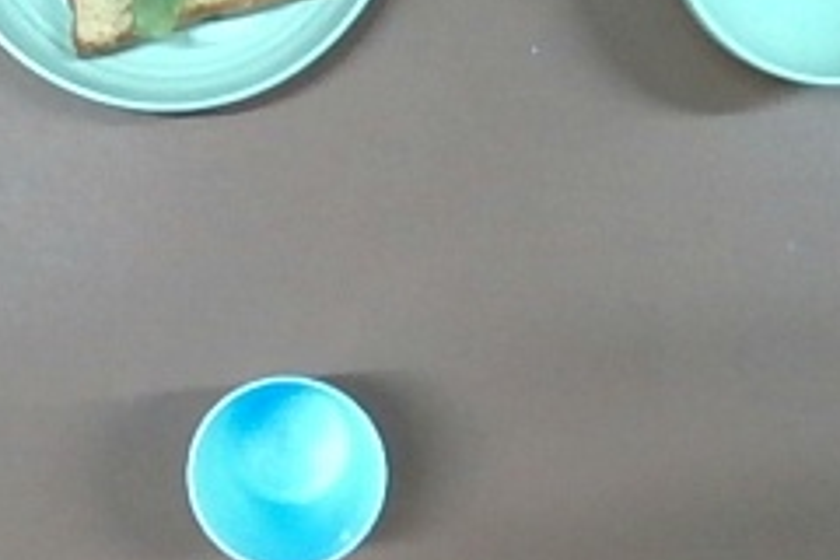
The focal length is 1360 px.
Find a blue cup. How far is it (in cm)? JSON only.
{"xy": [288, 456], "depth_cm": 59.1}
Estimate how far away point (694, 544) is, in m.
0.606
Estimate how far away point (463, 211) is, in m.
0.589
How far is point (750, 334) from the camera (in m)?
0.591
